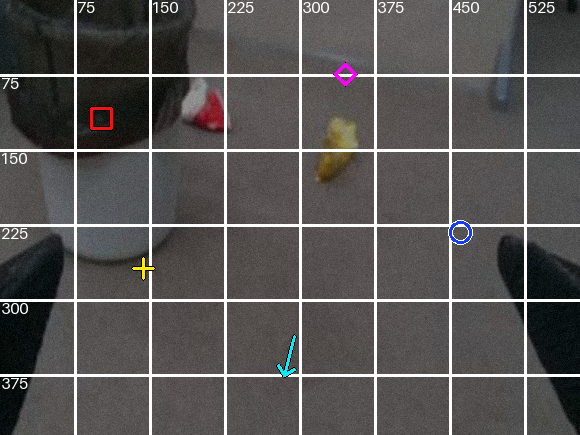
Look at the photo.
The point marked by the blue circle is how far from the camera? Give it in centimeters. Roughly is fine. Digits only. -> 87
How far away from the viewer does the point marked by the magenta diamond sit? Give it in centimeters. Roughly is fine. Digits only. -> 152
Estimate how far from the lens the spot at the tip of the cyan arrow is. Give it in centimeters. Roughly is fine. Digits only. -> 55
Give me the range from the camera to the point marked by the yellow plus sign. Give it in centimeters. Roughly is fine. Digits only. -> 67
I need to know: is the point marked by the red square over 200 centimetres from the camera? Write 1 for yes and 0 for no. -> 0
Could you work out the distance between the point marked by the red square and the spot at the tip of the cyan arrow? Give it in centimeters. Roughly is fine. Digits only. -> 33
